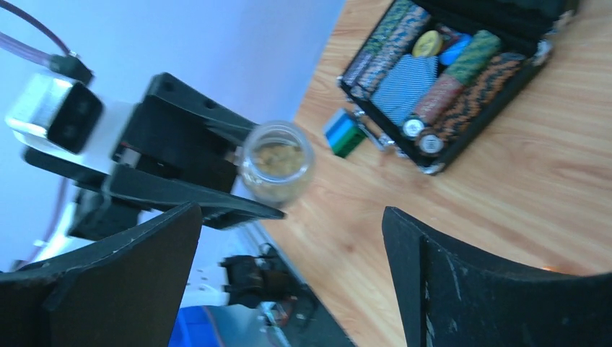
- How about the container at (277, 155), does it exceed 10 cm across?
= No
